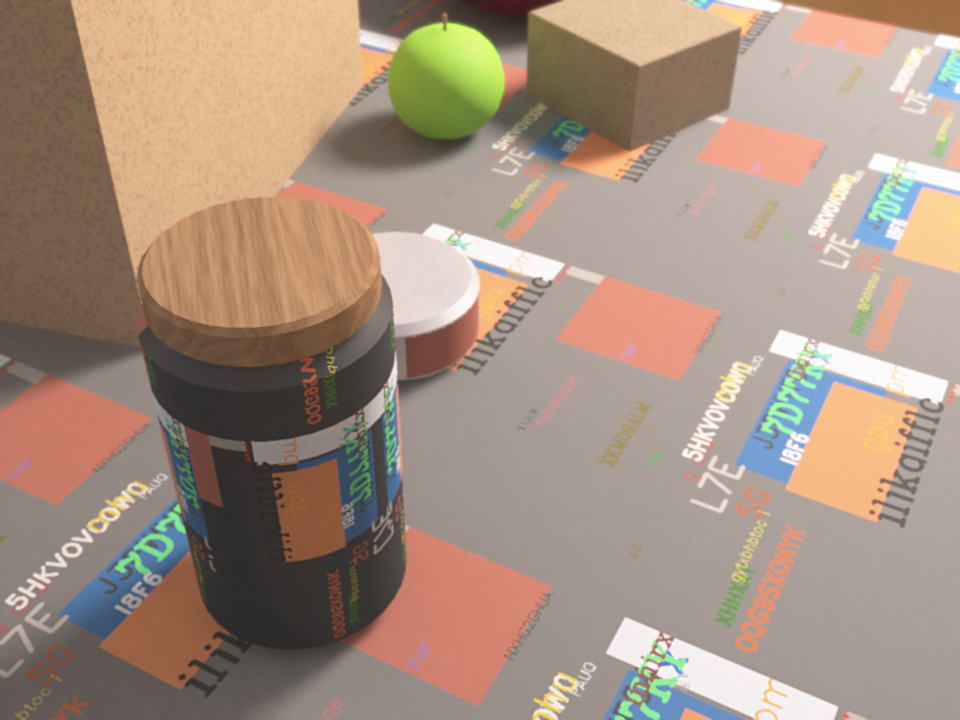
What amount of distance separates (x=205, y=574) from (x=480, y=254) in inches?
10.81

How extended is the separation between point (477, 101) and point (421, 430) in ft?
0.841

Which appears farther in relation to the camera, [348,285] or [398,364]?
[398,364]

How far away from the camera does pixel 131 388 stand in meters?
0.540

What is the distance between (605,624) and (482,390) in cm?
14.4

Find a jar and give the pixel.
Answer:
(279, 415)

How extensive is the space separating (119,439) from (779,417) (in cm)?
30.3

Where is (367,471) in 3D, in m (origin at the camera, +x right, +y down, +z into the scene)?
(-0.038, 0.038, 0.381)

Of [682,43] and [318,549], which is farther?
[682,43]

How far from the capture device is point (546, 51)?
73.8 cm

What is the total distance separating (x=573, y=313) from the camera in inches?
23.11

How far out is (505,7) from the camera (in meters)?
0.834

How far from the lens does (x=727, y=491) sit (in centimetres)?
49.1

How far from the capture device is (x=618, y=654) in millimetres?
426

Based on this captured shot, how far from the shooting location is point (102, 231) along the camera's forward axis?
20.51 inches

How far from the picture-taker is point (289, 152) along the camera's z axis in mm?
682

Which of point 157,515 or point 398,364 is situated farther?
point 398,364

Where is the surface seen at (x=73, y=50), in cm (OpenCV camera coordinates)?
(-16.6, -12.6, 46.2)
